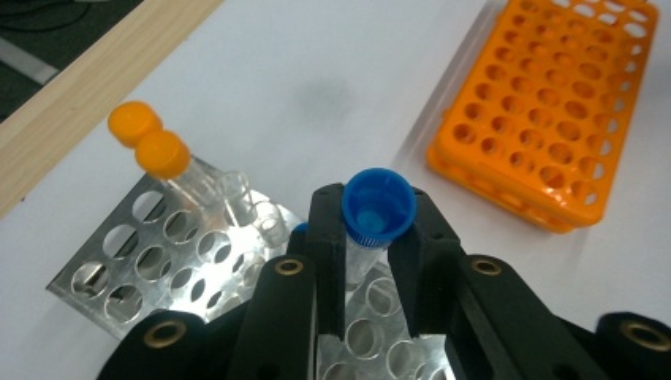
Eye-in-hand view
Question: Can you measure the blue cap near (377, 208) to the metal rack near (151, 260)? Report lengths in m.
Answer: 0.14 meters.

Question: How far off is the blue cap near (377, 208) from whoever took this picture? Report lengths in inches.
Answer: 4 inches.

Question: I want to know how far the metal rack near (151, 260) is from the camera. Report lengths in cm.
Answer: 18 centimeters.

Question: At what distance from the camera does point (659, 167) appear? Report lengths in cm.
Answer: 30 centimeters.

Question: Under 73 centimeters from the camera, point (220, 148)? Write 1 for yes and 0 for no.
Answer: 1

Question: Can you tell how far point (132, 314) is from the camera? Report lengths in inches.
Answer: 7 inches.

